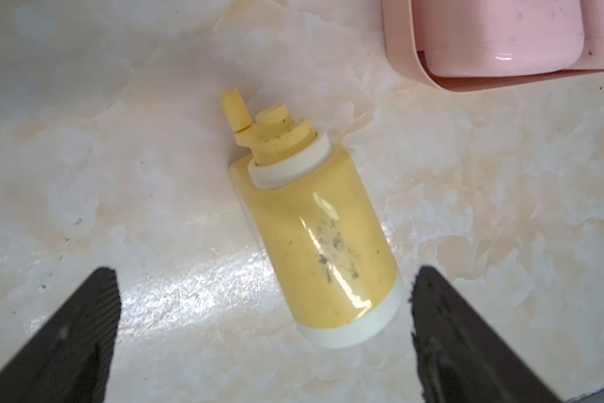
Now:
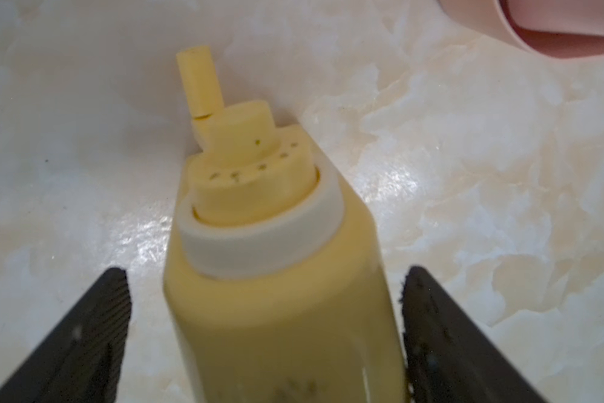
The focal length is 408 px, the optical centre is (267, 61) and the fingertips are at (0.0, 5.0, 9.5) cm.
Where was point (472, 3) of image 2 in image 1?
[407, 62]
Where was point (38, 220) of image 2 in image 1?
[133, 205]
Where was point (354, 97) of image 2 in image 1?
[339, 123]
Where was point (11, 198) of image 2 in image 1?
[116, 189]
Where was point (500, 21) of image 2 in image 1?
[421, 71]
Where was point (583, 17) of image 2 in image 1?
[460, 66]
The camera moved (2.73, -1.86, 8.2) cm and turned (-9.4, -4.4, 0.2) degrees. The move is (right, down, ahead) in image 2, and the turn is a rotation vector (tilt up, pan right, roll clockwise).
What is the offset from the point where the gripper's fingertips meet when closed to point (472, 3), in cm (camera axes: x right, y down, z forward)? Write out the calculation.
Same point in image 1: (407, 62)
Lens distortion: small
Without the rotation = (407, 62) rotated by (9.4, 4.4, -0.2) degrees = (445, -7)
Parallax in x = 445 - 472 = -27 px
Pixels from centre = 445 - 267 = 178 px
Depth = (focal length * move right - pixels from centre * move ahead) / parallax = (408 * 2.73 - 178 * 8.2) / (-27) = (1113.84 - 1459.6) / (-27) = -345.76 / (-27) = 12.8 cm
Right of the camera = (x - centre x) * depth / focal length = (472 - 267) * 12.8 / 408 = 6.4 cm
Down from the camera = (y - centre y) * depth / focal length = (3 - 61) * 12.8 / 408 = -1.8 cm
Offset = (right, down, depth) - fingertips = (6.4, -1.8, 12.8) - (0.0, 5.0, 9.5) = (6.4, -6.8, 3.3) cm
Would the fingertips close on that exact spot? no
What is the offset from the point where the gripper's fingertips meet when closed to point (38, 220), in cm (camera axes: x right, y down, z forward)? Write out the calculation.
Same point in image 1: (133, 205)
Lens distortion: small
Without the rotation = (133, 205) rotated by (9.4, 4.4, -0.2) degrees = (172, 131)
Parallax in x = 172 - 38 = 134 px
Pixels from centre = 172 - 267 = -95 px
Depth = (focal length * move right - pixels from centre * move ahead) / parallax = (408 * 2.73 - (-95) * 8.2) / 134 = (1113.84 - (-779)) / 134 = 1892.84 / 134 = 14.1 cm
Right of the camera ~ -7.9 cm
Down from the camera ~ 5.2 cm
Offset = (right, down, depth) - fingertips = (-7.9, 5.2, 14.1) - (0.0, 5.0, 9.5) = (-7.9, 0.2, 4.6) cm
Would the fingertips close on that exact spot? no
